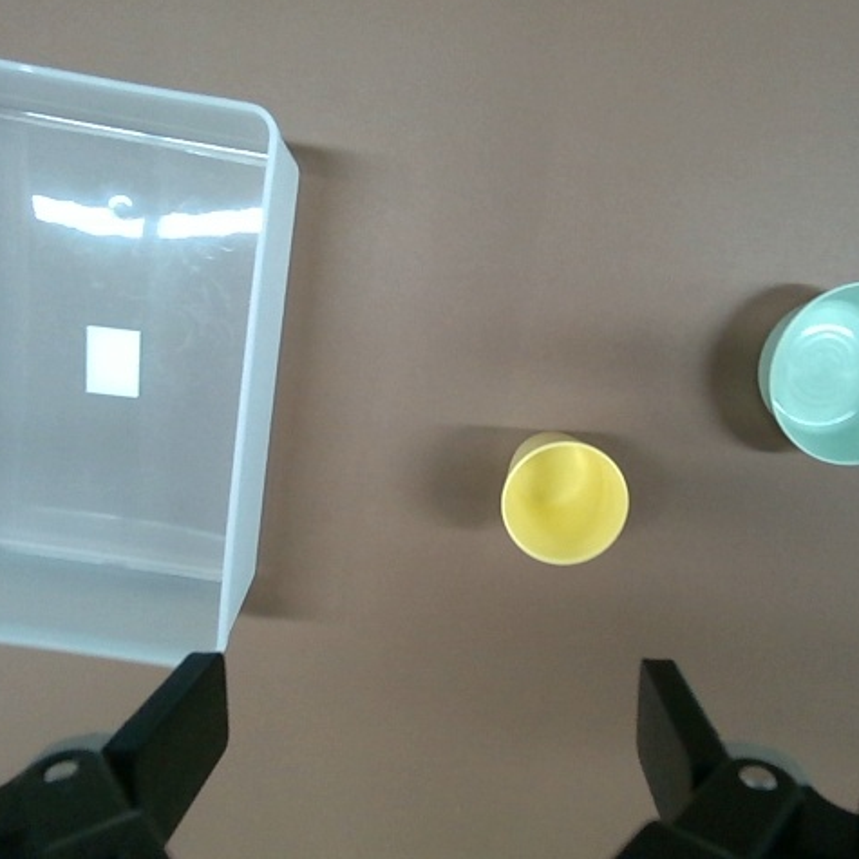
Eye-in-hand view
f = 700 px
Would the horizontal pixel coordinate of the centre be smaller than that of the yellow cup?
Yes.
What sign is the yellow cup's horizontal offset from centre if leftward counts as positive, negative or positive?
Negative.
